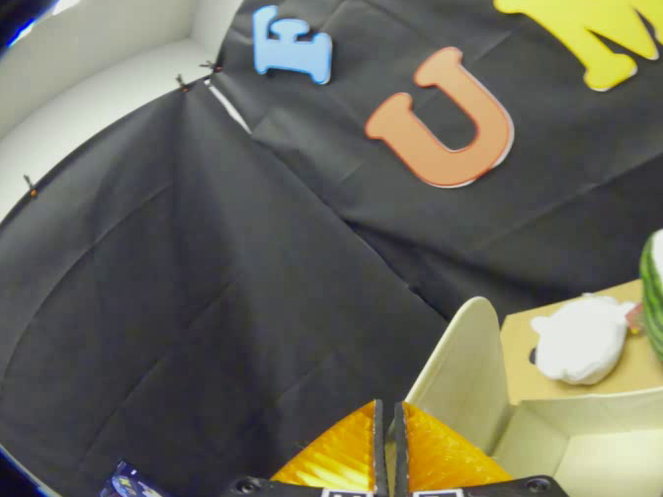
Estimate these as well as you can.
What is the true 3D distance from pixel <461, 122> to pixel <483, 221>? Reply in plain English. The 3D distance between pixel <461, 122> and pixel <483, 221> comes to 279mm.
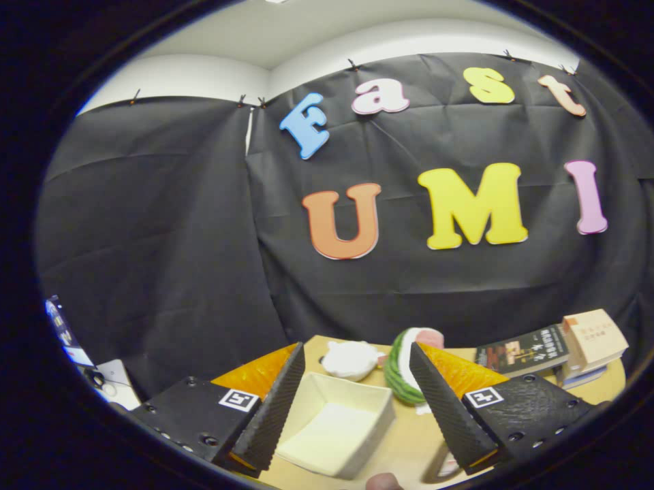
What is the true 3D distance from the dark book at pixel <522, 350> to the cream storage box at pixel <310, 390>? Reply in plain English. The 3D distance between the dark book at pixel <522, 350> and the cream storage box at pixel <310, 390> comes to 544mm.
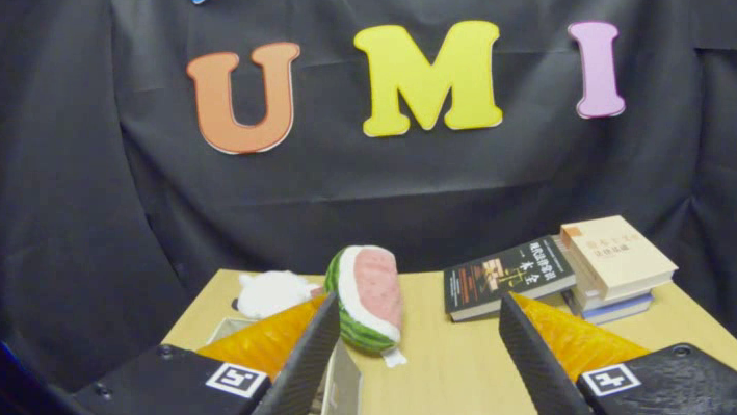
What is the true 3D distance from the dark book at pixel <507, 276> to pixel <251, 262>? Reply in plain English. The 3D distance between the dark book at pixel <507, 276> and pixel <251, 262> comes to 745mm.
